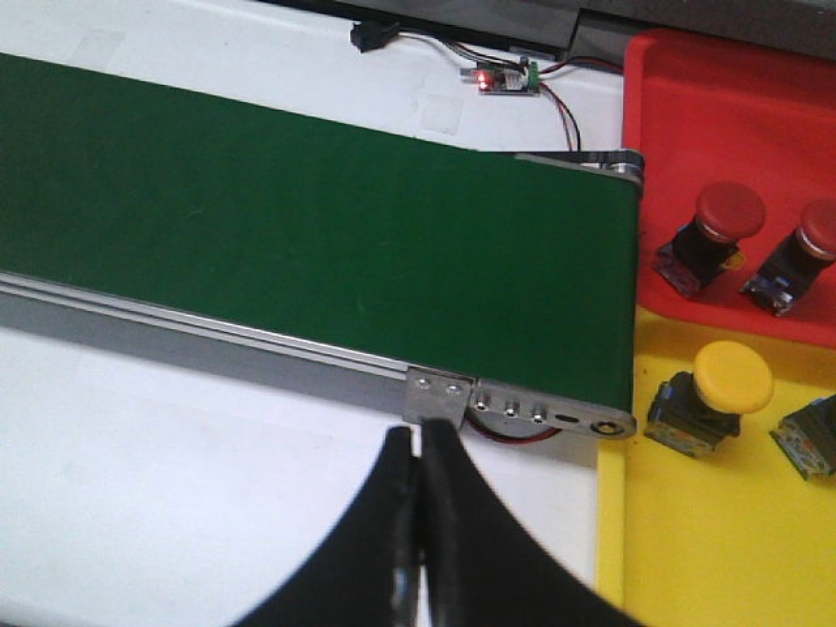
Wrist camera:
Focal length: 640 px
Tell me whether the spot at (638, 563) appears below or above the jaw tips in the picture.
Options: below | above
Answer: below
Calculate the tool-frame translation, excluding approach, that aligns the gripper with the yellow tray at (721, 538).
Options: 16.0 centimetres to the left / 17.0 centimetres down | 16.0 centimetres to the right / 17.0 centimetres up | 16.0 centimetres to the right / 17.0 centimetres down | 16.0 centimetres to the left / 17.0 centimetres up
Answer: 16.0 centimetres to the right / 17.0 centimetres down
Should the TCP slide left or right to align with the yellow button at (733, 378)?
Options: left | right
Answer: right
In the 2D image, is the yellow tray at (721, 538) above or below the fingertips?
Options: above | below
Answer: below
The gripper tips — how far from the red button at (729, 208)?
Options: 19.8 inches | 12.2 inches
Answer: 12.2 inches
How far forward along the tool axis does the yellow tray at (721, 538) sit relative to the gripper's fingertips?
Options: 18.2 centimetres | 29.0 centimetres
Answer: 18.2 centimetres
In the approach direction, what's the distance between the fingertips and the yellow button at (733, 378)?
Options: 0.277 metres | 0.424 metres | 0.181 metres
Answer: 0.181 metres
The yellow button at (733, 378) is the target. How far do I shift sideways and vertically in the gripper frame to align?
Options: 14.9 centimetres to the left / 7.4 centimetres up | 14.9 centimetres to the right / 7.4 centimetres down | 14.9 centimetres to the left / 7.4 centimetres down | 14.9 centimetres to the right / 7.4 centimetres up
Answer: 14.9 centimetres to the right / 7.4 centimetres down
